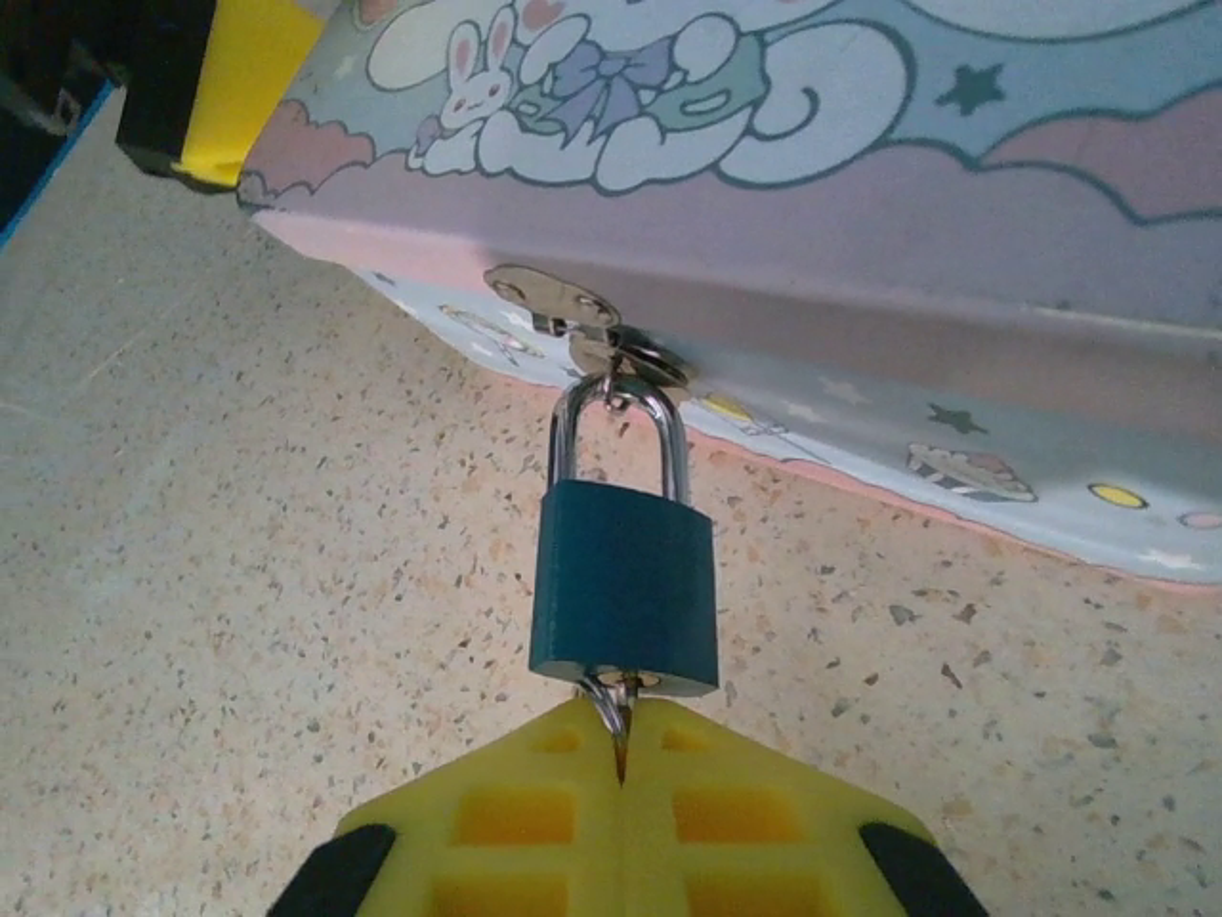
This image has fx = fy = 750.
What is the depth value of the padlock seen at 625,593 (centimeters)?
Approximately 8.8 cm

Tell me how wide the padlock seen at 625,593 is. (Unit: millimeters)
Approximately 22 mm

